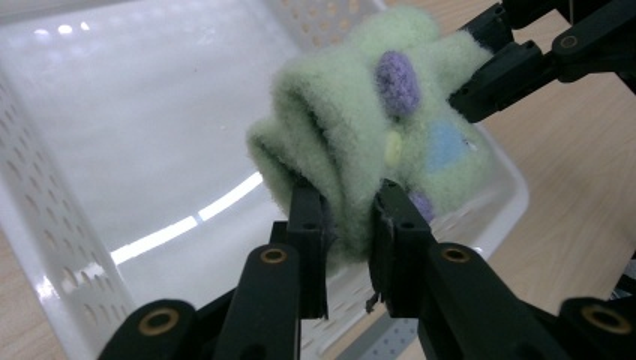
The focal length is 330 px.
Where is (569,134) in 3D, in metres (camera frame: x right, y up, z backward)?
(0.282, 0.052, -0.362)

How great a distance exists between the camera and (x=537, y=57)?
0.12 m

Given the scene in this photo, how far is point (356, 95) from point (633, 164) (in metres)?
0.47

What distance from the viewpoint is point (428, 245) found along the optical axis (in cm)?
7.2

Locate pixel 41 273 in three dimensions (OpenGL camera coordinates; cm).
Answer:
(-8.4, -2.9, -9.8)

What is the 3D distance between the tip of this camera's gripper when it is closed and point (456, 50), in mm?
70

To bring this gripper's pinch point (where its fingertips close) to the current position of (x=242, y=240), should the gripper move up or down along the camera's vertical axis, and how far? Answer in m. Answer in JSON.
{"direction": "down", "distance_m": 0.030}

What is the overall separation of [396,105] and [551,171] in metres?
0.32

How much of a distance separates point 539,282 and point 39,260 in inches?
12.67

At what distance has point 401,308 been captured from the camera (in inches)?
2.96

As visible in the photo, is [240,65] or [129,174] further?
[240,65]

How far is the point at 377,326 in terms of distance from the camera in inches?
8.24

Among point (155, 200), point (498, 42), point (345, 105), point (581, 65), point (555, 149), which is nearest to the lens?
point (345, 105)

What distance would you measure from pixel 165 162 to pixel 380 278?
0.17m

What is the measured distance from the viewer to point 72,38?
0.22 meters

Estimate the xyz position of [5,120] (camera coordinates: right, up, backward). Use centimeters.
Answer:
(-14.7, 2.8, -15.2)

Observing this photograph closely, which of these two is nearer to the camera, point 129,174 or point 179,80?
point 129,174

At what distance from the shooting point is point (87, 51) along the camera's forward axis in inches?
8.54

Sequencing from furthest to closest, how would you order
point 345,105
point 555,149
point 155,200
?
1. point 555,149
2. point 155,200
3. point 345,105

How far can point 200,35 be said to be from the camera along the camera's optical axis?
0.25m

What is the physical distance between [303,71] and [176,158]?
15.6 cm

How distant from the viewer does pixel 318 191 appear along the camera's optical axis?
0.303 ft

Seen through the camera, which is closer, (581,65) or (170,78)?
(581,65)

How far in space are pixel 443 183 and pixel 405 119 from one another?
2.2cm

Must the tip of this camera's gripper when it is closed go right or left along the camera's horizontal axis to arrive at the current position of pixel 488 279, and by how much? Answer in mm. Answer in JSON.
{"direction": "right", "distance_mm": 22}

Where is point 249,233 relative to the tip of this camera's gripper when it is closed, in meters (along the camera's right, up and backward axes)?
(-0.053, -0.026, -0.093)

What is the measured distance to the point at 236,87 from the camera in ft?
0.81
